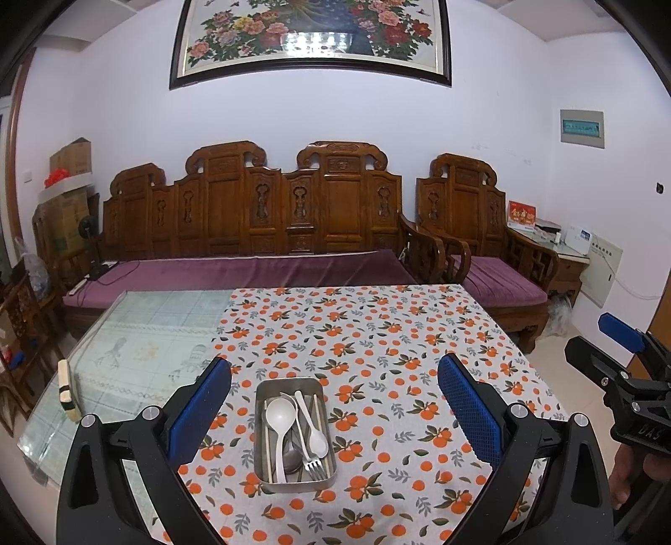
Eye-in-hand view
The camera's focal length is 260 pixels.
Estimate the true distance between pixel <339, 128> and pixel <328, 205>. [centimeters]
47.6 centimeters
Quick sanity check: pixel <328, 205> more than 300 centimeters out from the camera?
no
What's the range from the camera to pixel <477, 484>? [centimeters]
28.7 centimeters
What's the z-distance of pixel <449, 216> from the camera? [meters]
1.487 meters
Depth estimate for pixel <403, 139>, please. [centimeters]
134.9 centimeters
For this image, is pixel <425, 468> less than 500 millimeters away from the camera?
yes
